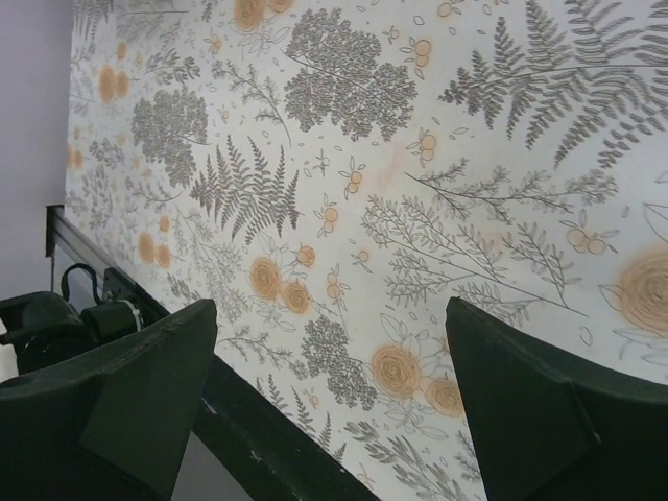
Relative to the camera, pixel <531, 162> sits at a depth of 23.0 cm.
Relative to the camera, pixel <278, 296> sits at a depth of 37.0 cm.
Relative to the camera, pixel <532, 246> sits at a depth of 23.5 cm.
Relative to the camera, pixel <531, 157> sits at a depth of 23.0 cm.
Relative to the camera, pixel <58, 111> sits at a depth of 62.3 cm.
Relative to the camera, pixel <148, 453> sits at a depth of 9.5 cm.
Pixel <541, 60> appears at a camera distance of 22.1 cm.
